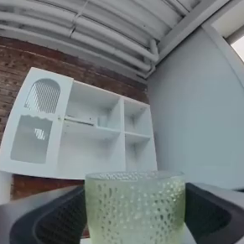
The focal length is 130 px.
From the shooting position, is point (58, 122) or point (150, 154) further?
point (150, 154)

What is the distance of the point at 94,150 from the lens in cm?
99.0

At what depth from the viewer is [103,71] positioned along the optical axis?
151.3 centimetres

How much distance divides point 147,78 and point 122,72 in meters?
0.422

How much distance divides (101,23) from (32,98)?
1125mm

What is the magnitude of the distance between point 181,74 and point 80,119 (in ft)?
3.807

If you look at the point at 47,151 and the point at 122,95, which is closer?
the point at 47,151

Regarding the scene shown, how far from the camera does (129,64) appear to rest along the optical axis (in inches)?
60.28

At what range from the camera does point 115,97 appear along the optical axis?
3.432 feet

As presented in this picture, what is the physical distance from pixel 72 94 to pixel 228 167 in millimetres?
1302

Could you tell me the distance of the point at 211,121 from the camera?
2.906ft

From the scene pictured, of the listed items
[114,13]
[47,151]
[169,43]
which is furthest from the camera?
[169,43]

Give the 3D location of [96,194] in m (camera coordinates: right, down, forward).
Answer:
(-0.017, 0.045, 0.073)

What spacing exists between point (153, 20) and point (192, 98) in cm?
110.2

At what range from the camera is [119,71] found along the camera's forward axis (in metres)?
1.627

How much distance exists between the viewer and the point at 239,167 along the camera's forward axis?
2.035 ft

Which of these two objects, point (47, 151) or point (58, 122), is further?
point (58, 122)

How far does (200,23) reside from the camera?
3.497 feet

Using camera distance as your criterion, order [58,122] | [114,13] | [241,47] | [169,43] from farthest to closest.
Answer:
1. [169,43]
2. [114,13]
3. [241,47]
4. [58,122]

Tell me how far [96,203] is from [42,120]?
0.726 metres

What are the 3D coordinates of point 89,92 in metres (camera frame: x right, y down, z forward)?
(-0.256, -0.228, 0.973)

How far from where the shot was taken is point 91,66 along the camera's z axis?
56.94 inches

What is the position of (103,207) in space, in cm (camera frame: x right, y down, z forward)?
(-1.2, 5.3, 6.9)
